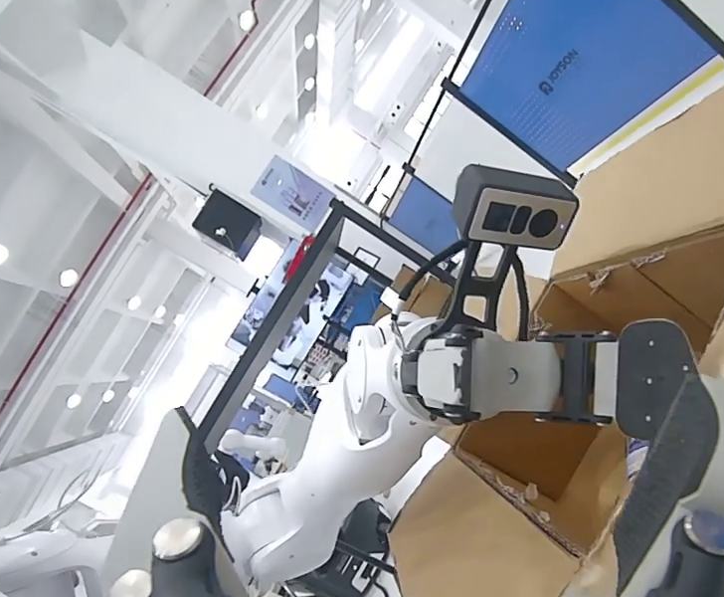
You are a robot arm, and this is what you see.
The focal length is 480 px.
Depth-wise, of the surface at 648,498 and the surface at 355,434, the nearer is the surface at 648,498.
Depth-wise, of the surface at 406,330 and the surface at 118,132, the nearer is the surface at 406,330.
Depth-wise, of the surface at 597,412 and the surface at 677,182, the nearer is the surface at 597,412.
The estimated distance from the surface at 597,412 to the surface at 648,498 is 17.1 cm.
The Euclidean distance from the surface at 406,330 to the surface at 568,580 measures 17.9 cm.
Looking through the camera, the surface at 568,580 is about 23.4 cm away.
